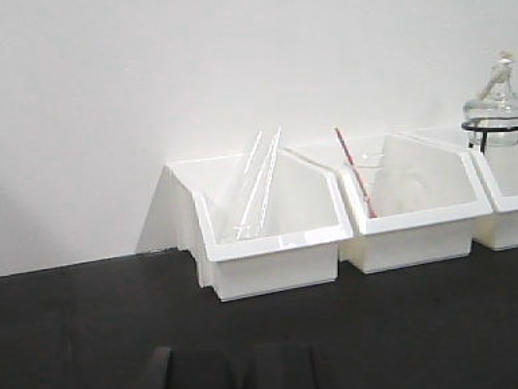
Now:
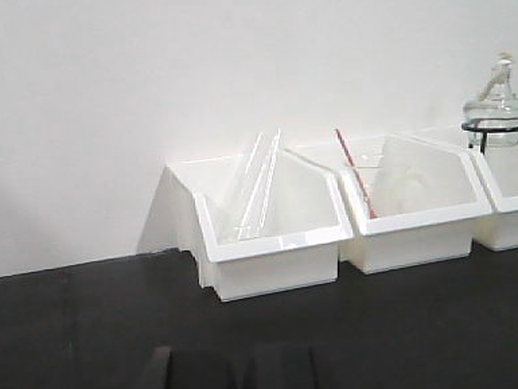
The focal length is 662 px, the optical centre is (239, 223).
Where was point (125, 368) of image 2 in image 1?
[125, 367]
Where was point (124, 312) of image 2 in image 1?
[123, 312]
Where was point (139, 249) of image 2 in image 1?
[138, 249]
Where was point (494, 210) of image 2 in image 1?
[494, 210]
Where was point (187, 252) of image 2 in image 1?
[186, 251]
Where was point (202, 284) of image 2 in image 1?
[201, 284]
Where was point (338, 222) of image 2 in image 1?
[338, 222]
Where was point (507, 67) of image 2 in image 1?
[508, 67]
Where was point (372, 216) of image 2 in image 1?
[371, 215]
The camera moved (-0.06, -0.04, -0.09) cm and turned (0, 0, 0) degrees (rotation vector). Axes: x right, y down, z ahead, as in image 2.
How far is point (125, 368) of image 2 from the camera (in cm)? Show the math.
In image 1: (125, 367)
Lens distortion: small
Corrected for the turn = (125, 367) rotated by (0, 0, 0) degrees = (125, 367)
Parallax in y = 367 - 368 = -1 px, too small to triangulate
Depth: about 56.5 cm
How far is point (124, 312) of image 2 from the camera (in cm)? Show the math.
In image 1: (123, 312)
Lens distortion: small
Corrected for the turn = (123, 312) rotated by (0, 0, 0) degrees = (123, 312)
Parallax in x = 123 - 124 = -1 px, too small to triangulate
Depth: about 67.4 cm
